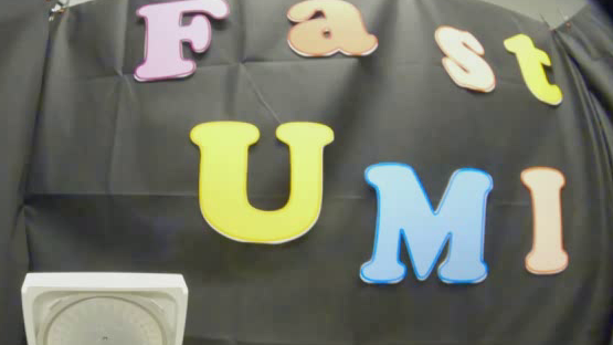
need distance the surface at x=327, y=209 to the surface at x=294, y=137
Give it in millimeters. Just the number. 213
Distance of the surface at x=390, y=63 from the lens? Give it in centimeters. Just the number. 94.6
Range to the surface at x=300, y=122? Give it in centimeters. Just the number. 91.0
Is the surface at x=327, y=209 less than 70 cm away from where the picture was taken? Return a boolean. false
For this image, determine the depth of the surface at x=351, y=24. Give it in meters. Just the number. 0.985
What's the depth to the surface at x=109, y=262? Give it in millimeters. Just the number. 806
